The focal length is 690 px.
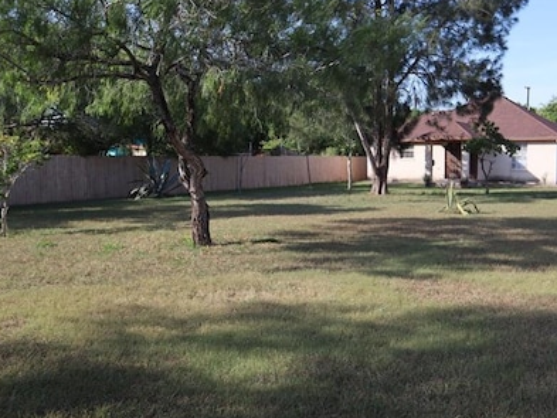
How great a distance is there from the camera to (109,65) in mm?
11111

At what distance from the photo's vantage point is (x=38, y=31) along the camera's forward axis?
9.63 meters

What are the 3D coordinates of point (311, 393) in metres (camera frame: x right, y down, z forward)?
(0.22, 1.21, 4.57)

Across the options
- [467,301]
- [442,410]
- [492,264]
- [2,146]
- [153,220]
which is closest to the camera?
[442,410]

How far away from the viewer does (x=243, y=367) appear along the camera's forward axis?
5.14 meters

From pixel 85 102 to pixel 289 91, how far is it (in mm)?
4897

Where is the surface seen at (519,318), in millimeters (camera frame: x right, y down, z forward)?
(2294, 1040, 6456)

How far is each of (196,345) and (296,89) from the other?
620 cm

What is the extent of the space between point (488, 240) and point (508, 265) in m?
3.11

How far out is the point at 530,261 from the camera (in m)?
10.0

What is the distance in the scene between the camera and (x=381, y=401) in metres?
4.36

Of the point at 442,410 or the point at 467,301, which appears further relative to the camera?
the point at 467,301

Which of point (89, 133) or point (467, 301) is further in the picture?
point (89, 133)

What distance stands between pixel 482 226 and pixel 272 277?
309 inches

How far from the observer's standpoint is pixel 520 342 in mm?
5608

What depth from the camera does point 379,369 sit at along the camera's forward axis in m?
5.01

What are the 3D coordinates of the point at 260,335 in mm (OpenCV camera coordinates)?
(-157, 1097, 6056)

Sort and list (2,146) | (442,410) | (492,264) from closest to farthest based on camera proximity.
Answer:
1. (442,410)
2. (492,264)
3. (2,146)

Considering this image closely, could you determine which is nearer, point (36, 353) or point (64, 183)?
point (36, 353)

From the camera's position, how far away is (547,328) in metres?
6.08

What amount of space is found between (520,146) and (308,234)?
95.4ft

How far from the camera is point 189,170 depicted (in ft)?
40.3

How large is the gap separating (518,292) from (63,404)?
204 inches
